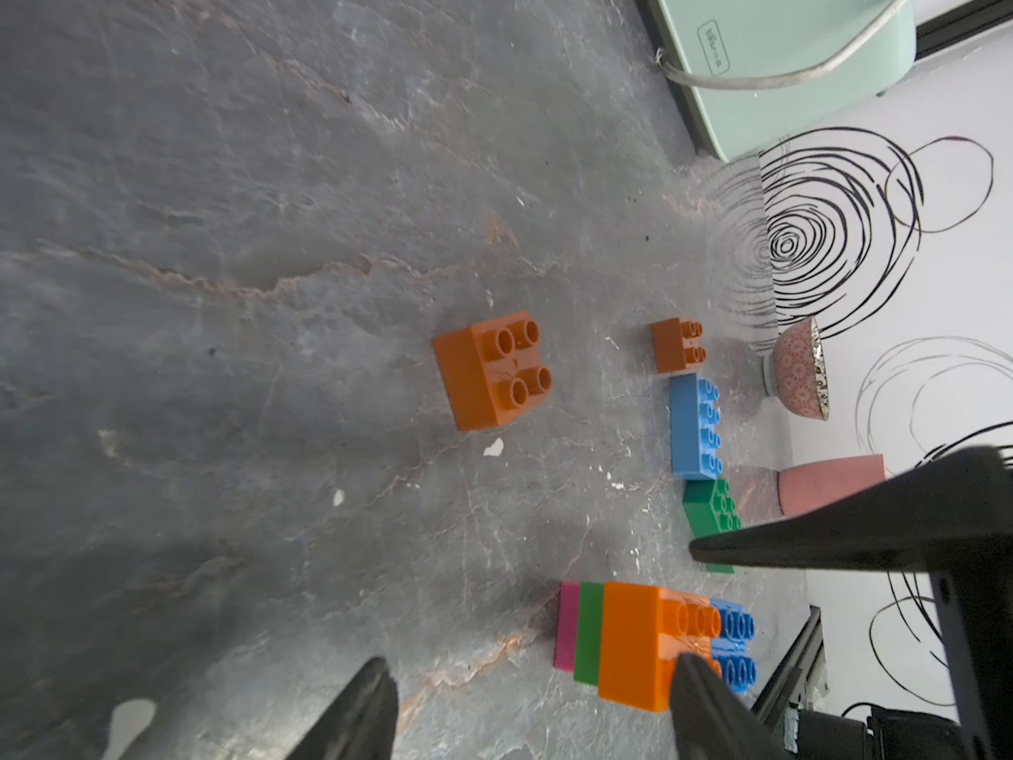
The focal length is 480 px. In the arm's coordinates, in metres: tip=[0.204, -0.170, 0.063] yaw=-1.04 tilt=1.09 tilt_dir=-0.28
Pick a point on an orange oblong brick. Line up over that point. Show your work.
Orange oblong brick: pixel (495, 376)
Going straight down, the gripper lands at: (360, 626)
Error right in the picture ≈ 0.033 m
Error up in the picture ≈ 0.068 m
Picture right, in the arm's axes = (cos(yaw), sin(yaw)) = (cos(-1.04), sin(-1.04)) = (0.506, -0.862)
Picture up, in the arm's axes = (-sin(yaw), cos(yaw)) = (0.862, 0.506)
Move = error right × picture right + error up × picture up = 0.033 × (0.506, -0.862) + 0.068 × (0.862, 0.506) = (0.075, 0.006) m
Target = tip + move = (0.204, -0.170) + (0.075, 0.006) = (0.279, -0.164) m
Length of the move = √(0.075² + 0.006²) = 0.075 m
Lined up before moving (within 0.02 m)? 0.075 ≥ 0.02, so no
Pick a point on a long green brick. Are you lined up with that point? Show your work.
Long green brick: pixel (590, 591)
Going straight down, the gripper lands at: (360, 626)
Error right in the picture ≈ 0.074 m
Error up in the picture ≈ 0.001 m
Picture right, in the arm's axes = (cos(yaw), sin(yaw)) = (cos(-1.04), sin(-1.04)) = (0.506, -0.862)
Picture up, in the arm's axes = (-sin(yaw), cos(yaw)) = (0.862, 0.506)
Move = error right × picture right + error up × picture up = 0.074 × (0.506, -0.862) + 0.001 × (0.862, 0.506) = (0.038, -0.063) m
Target = tip + move = (0.204, -0.170) + (0.038, -0.063) = (0.242, -0.233) m
Length of the move = √(0.038² + (-0.063)²) = 0.074 m
Lined up (within 0.02 m)? 0.074 ≥ 0.02, so no
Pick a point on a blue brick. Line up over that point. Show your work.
Blue brick: pixel (695, 444)
Going straight down, the gripper lands at: (360, 626)
Error right in the picture ≈ 0.230 m
Error up in the picture ≈ 0.062 m
Picture right, in the arm's axes = (cos(yaw), sin(yaw)) = (cos(-1.04), sin(-1.04)) = (0.506, -0.862)
Picture up, in the arm's axes = (-sin(yaw), cos(yaw)) = (0.862, 0.506)
Move = error right × picture right + error up × picture up = 0.230 × (0.506, -0.862) + 0.062 × (0.862, 0.506) = (0.170, -0.167) m
Target = tip + move = (0.204, -0.170) + (0.170, -0.167) = (0.374, -0.337) m
Length of the move = √(0.170² + (-0.167)²) = 0.238 m
Lined up before moving (within 0.02 m)? 0.238 ≥ 0.02, so no
